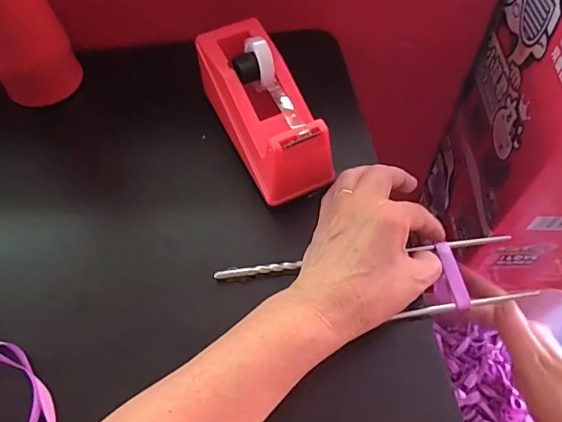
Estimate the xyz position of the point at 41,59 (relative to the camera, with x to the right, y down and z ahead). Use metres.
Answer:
(-0.220, -0.139, 0.422)

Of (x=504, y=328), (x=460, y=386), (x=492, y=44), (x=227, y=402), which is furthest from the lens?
(x=460, y=386)

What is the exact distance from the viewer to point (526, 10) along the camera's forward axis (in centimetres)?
46.8

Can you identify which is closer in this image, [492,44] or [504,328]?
[504,328]

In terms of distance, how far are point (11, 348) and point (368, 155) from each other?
31.8 centimetres

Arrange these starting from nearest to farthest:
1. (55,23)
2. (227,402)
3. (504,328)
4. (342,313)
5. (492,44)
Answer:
(227,402), (342,313), (504,328), (55,23), (492,44)

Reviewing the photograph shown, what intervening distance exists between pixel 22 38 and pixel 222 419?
0.361 meters

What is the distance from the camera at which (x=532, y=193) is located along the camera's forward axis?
1.528 feet

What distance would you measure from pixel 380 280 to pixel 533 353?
0.151 meters

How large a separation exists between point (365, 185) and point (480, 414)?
0.495m

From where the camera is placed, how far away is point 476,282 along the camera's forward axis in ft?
1.392

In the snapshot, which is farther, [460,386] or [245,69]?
[460,386]

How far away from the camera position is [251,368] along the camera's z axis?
0.820 ft

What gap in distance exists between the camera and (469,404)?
65.6 cm

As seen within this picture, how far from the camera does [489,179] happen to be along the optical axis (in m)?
0.537

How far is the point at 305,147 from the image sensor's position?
1.077 ft

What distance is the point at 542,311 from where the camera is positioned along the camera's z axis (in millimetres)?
717

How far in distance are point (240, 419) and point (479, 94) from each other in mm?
505

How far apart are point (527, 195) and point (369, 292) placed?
288 millimetres

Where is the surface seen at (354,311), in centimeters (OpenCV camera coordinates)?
(4.4, 5.9, 27.3)

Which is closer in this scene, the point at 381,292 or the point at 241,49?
the point at 381,292

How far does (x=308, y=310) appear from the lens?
10.60 inches

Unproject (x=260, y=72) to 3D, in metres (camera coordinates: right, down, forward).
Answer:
(-0.016, -0.109, 0.363)
